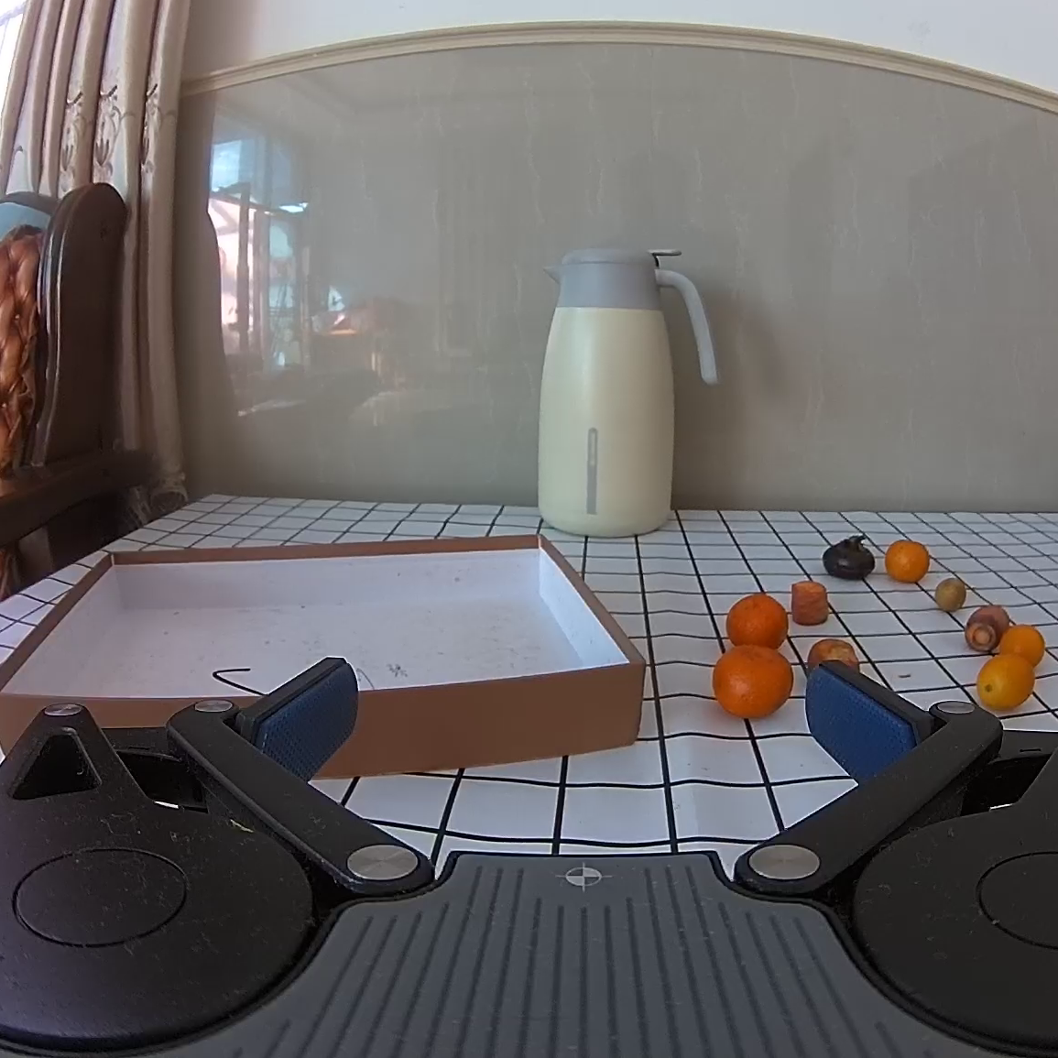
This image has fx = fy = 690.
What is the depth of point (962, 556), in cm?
59.8
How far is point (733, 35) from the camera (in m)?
0.66
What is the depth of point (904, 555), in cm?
53.2
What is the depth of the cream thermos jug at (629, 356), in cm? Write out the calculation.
True span ≈ 27.0 cm
Edge pixels: (624, 534), (632, 250)
Apparent span = √((632 − 624)² + (534 − 250)²) = 284 px
Depth = focal length × true span / apparent span = 690 × 27.0 / 284 = 65.6 cm
